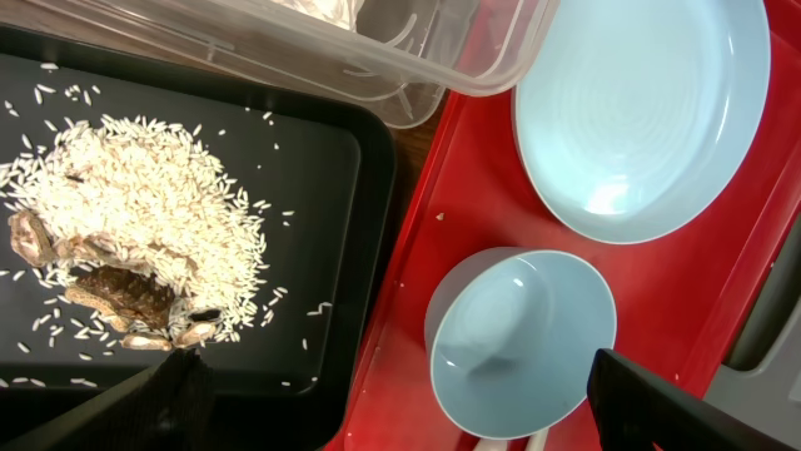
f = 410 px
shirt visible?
No.
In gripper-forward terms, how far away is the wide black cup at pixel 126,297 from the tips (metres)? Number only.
Not in view.
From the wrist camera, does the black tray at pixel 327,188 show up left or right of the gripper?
left
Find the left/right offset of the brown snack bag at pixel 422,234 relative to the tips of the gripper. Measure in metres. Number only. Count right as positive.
No brown snack bag in this image.
